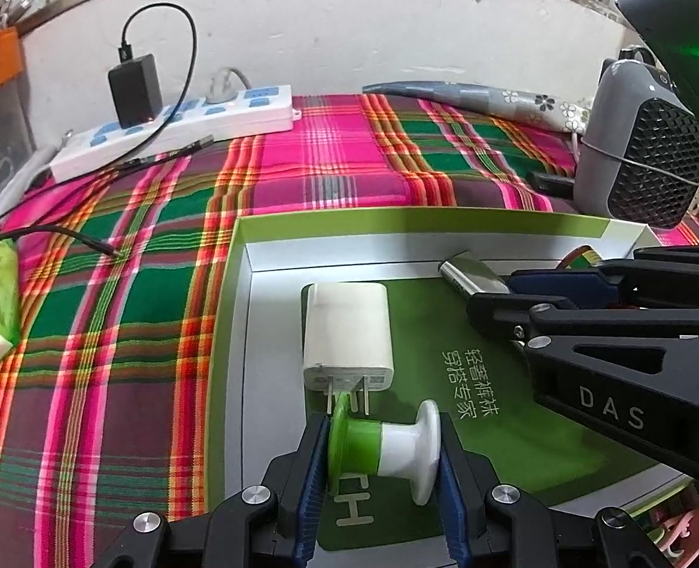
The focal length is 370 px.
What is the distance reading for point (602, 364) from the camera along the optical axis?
2.70 inches

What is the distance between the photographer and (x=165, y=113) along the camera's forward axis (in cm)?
30.8

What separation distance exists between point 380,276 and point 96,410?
0.494 ft

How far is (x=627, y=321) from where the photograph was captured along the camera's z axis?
7.8 cm

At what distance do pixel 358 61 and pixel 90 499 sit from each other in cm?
55.6

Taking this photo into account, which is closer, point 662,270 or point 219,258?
point 662,270

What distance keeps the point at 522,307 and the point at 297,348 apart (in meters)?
0.093

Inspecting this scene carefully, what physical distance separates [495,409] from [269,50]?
508mm

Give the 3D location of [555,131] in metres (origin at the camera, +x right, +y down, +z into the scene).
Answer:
(0.230, -0.184, 0.351)

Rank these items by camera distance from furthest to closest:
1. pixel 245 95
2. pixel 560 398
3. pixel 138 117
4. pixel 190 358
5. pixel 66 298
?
pixel 245 95 > pixel 138 117 > pixel 66 298 > pixel 190 358 > pixel 560 398

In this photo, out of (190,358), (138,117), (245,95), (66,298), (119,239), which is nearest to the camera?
(190,358)

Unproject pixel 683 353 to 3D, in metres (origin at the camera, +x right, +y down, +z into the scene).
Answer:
(0.073, 0.012, 0.055)

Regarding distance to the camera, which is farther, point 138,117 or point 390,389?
point 138,117

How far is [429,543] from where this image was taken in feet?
0.323

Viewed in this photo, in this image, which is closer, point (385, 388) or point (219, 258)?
point (385, 388)

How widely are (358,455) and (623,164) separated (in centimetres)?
23.9

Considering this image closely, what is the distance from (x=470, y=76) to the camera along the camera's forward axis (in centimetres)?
50.3

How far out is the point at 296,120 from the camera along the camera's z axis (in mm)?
332

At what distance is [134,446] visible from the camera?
120 mm

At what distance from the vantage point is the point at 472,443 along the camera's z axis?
0.124m

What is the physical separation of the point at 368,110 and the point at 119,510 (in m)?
0.382

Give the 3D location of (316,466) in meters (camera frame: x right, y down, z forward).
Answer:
(-0.009, 0.046, 0.086)

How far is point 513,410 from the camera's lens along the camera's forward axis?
0.435 feet
